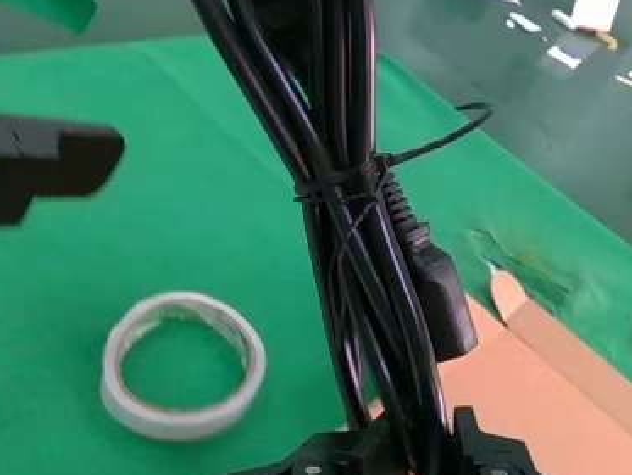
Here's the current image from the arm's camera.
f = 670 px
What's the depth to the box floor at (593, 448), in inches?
Depth: 17.5 in.
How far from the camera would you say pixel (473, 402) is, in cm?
That's 43.0 cm.
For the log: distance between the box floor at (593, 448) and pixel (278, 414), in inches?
It's about 8.5 in.
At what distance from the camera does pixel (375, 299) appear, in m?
0.140 m.
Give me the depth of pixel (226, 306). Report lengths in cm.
About 43.4 cm from the camera.
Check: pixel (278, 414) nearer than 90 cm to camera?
Yes
